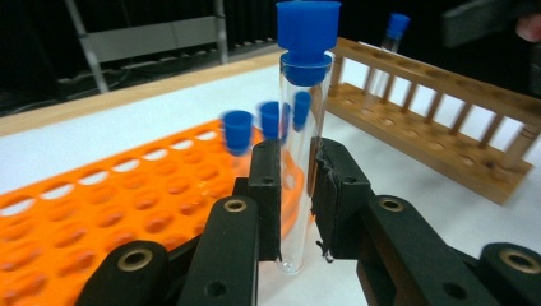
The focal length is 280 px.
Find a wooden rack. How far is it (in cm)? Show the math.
Pixel: (490, 170)
Endpoints: (416, 158), (444, 71)
Span in pixels = √((444 − 416)² + (158 − 71)²) = 91 px
Actual span ≈ 9.1 cm
Depth = focal length × actual span / span in pixels = 280 × 9.1 / 91 = 28.0 cm
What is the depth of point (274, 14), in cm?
246.2
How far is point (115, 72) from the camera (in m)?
1.885
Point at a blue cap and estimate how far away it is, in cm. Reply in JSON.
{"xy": [398, 21], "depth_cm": 27.7}
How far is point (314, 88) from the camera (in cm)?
6.5
